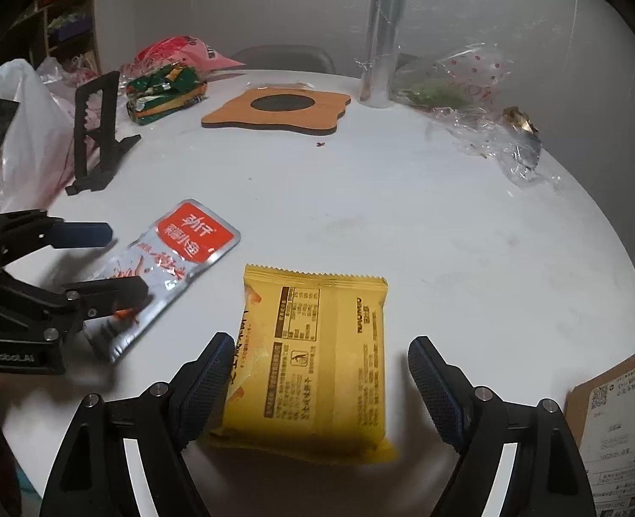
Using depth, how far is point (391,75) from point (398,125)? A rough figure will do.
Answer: Around 10 centimetres.
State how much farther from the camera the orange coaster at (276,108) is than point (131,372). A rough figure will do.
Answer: Around 21 centimetres.
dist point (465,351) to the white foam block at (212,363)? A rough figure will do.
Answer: I can't tell, because I don't see any white foam block.
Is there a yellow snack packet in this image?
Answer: Yes.
